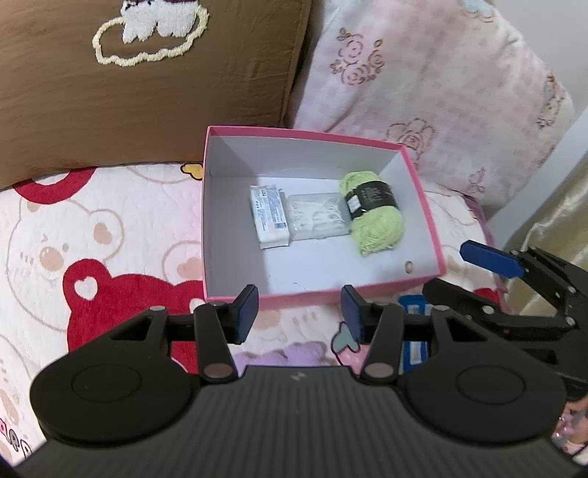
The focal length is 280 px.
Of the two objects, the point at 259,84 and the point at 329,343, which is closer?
the point at 259,84

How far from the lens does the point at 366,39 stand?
0.932 ft

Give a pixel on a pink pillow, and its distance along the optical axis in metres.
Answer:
(434, 81), 0.334 metres

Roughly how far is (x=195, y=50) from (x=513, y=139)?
0.57 m

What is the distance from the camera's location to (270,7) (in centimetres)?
24.1

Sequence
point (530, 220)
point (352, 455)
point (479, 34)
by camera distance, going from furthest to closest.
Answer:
point (530, 220) → point (479, 34) → point (352, 455)

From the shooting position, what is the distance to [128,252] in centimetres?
32.1

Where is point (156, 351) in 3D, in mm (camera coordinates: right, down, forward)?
(-38, 34, 62)

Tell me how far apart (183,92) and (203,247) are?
197 mm

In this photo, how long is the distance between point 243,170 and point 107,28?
11.60 inches

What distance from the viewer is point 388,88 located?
34.3 cm

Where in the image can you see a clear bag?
(318, 217)

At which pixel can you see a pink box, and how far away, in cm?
(423, 207), 35.7 cm

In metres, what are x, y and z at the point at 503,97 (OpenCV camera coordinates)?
(0.359, -0.224, 0.335)

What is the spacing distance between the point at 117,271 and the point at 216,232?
15.1cm

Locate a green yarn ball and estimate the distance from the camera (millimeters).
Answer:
(375,213), 370 millimeters

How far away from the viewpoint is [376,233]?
37.2 cm

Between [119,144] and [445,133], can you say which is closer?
[119,144]

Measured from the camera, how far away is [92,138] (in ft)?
0.97

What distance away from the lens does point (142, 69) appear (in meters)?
0.25

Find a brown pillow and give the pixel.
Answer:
[147, 92]

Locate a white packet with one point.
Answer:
(268,217)

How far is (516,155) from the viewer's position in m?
0.44
